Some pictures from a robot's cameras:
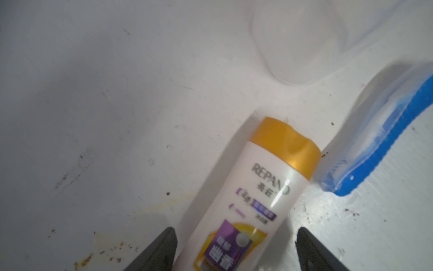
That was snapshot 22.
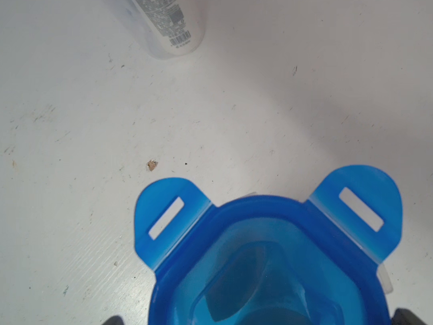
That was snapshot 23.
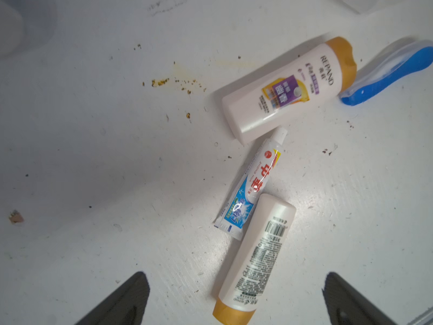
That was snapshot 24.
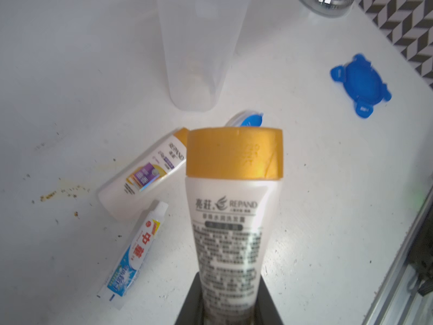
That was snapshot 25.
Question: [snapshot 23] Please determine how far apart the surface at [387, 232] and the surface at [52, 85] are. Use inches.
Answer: 13.2

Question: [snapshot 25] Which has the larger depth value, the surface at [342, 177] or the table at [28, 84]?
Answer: surface at [342, 177]

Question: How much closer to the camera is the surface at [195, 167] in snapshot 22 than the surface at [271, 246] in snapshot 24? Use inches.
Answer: 2.1

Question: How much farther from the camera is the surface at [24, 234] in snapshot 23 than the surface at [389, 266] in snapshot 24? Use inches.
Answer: 3.4

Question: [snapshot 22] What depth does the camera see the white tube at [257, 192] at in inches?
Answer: 3.1

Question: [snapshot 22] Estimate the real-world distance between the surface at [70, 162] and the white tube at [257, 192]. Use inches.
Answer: 5.2

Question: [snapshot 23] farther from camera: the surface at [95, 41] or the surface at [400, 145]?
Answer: surface at [95, 41]

